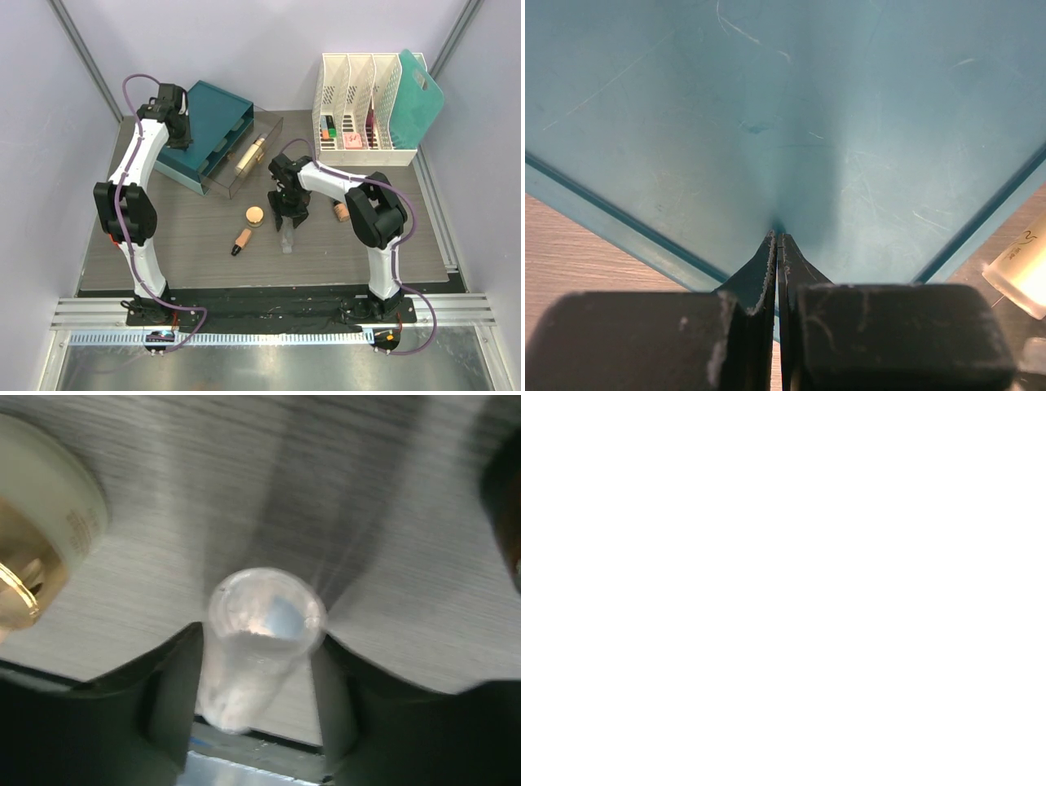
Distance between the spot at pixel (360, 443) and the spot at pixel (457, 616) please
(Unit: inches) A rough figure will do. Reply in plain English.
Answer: The distance from the spot at pixel (360, 443) to the spot at pixel (457, 616) is 3 in.
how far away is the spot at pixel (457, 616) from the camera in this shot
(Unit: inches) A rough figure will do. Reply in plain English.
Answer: The spot at pixel (457, 616) sits 5 in from the camera.
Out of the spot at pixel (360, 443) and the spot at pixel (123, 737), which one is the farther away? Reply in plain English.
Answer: Between the spot at pixel (360, 443) and the spot at pixel (123, 737), the object deeper in the scene is the spot at pixel (360, 443).
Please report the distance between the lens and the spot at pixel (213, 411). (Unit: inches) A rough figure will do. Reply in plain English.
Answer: The z-distance from the camera to the spot at pixel (213, 411) is 3 in.
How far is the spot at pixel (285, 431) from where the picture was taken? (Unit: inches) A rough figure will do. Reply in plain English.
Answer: The depth of the spot at pixel (285, 431) is 3 in.
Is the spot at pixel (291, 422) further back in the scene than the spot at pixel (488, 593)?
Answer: no
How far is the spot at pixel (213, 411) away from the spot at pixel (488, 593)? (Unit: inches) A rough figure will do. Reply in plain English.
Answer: distance from the spot at pixel (213, 411) to the spot at pixel (488, 593) is roughly 5 in
